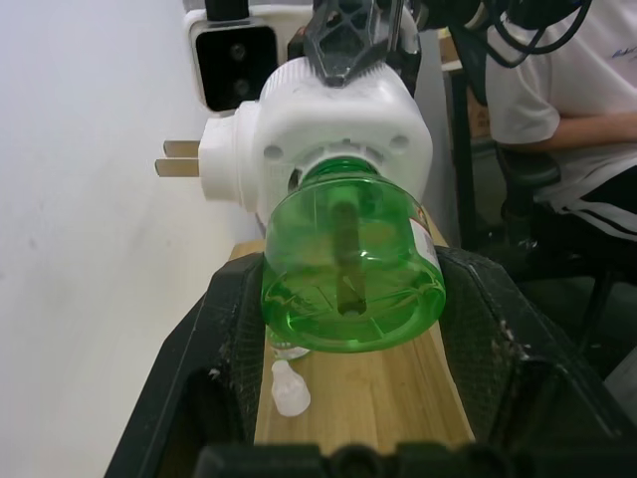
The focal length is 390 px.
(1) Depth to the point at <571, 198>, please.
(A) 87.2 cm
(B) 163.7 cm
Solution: A
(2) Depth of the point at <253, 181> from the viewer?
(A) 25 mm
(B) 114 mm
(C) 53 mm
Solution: B
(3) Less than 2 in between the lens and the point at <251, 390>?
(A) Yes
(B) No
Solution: B
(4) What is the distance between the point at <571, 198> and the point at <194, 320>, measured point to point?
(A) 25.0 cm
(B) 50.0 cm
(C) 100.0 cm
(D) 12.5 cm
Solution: C
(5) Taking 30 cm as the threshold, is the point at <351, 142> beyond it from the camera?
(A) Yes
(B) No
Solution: B
